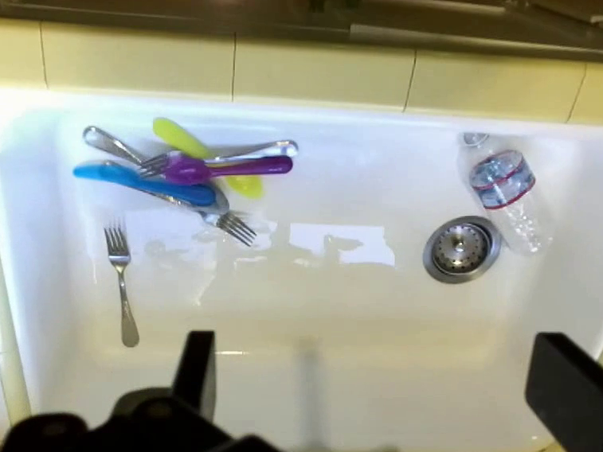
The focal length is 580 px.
> Which edge should a side-to-side scan start from, right or left, if the drain at pixel (462, 247) is meant to come after the blue handle at pixel (107, 172)?
left
> If a tracker's offset is estimated x minus true x (rightward positive), and it put the estimate on the drain at pixel (462, 247) when the truth was the blue handle at pixel (107, 172), is the offset positive or negative?
positive
